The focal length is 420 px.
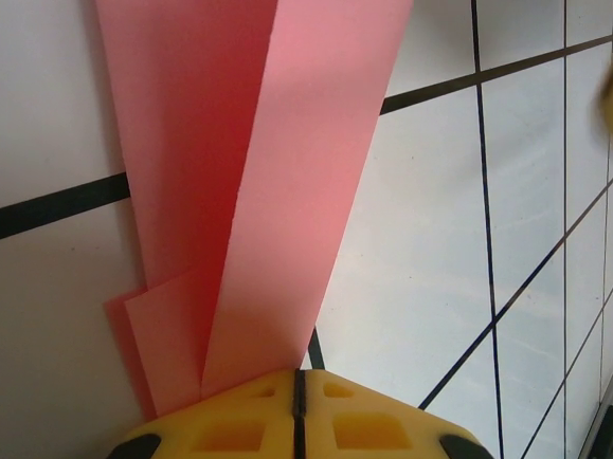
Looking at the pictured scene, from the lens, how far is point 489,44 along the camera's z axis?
0.153m

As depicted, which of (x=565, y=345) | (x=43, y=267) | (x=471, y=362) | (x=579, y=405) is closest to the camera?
(x=43, y=267)

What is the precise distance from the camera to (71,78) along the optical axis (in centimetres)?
6.0

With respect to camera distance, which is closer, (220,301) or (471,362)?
(220,301)

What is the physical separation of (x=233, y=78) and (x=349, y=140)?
0.073 ft

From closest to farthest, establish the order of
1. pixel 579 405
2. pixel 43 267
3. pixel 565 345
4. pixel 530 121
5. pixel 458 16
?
1. pixel 43 267
2. pixel 458 16
3. pixel 530 121
4. pixel 565 345
5. pixel 579 405

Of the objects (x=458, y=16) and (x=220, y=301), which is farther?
(x=458, y=16)

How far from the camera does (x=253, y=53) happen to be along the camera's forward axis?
0.059 meters

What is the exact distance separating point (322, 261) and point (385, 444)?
0.034 metres

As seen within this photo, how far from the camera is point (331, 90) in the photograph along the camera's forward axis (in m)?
0.067

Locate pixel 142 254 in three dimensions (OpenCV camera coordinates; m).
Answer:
(-0.028, 0.004, 0.069)

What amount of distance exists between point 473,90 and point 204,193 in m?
0.119

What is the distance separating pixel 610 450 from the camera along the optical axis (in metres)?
0.374

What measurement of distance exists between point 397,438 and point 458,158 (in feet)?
0.341

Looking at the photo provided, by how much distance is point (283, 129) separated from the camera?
65 millimetres

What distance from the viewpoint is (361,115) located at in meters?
0.071

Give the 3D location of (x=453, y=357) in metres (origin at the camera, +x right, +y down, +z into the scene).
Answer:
(0.055, 0.048, 0.156)

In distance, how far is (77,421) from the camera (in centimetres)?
6.4

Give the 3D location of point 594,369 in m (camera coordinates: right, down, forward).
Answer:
(0.231, 0.113, 0.338)

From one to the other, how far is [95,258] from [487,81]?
0.147 metres

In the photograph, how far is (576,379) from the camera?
11.70 inches

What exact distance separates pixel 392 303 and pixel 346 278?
2.4 centimetres

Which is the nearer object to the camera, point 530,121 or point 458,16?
point 458,16
